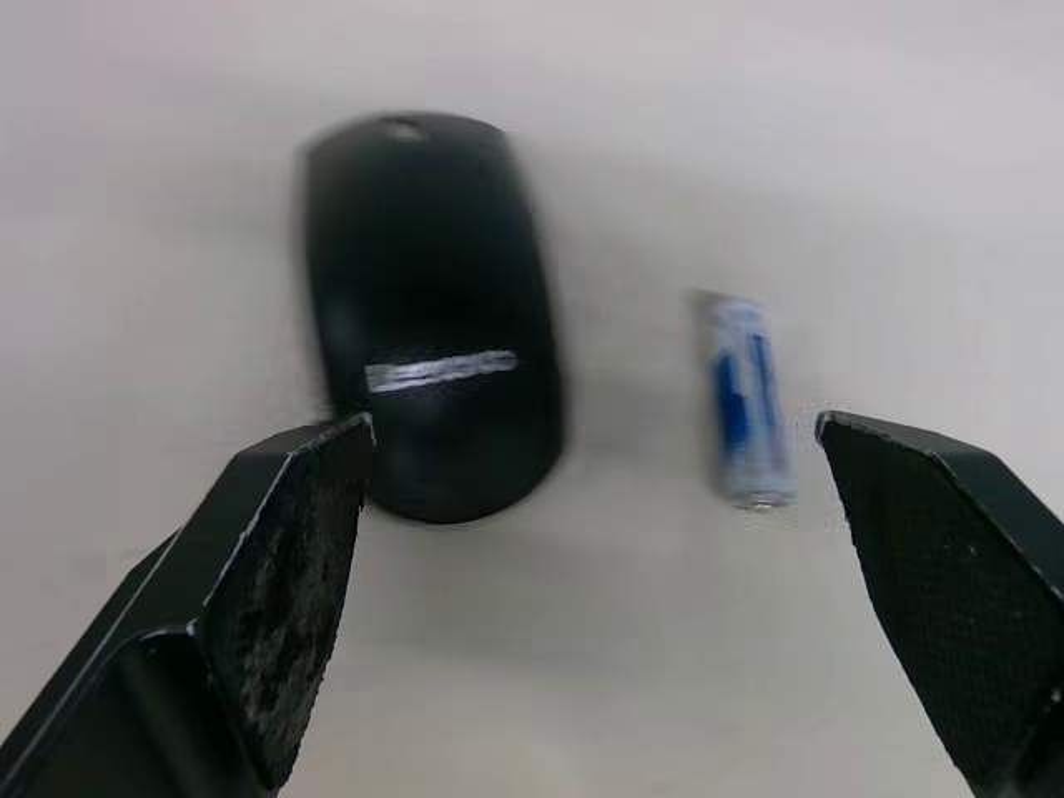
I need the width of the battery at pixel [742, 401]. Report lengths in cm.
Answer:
1.6
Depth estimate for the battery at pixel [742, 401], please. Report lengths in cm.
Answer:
15.6
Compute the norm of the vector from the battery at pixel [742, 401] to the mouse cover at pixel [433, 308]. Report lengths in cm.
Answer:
7.6
